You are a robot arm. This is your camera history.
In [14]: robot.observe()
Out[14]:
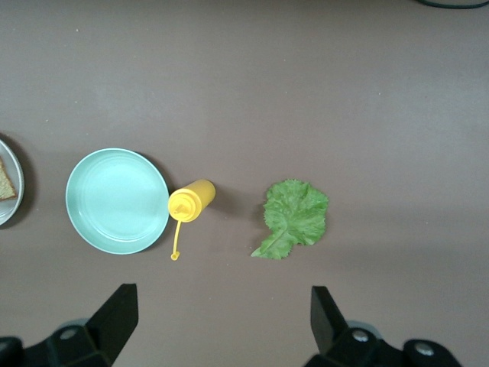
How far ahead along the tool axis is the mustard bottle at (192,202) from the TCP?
9 inches.
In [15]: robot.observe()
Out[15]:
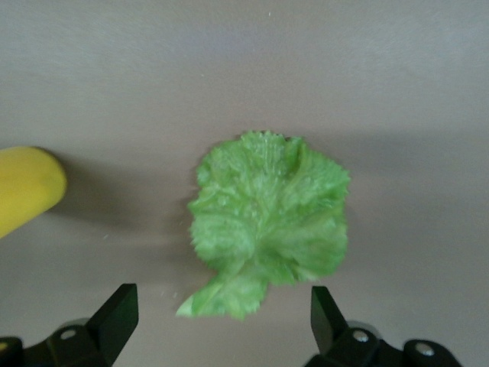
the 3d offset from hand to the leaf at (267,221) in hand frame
Right: 1 inch, then up: 1 inch, then forward: 2 inches.
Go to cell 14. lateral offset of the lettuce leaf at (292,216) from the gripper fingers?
Right: 4 inches.
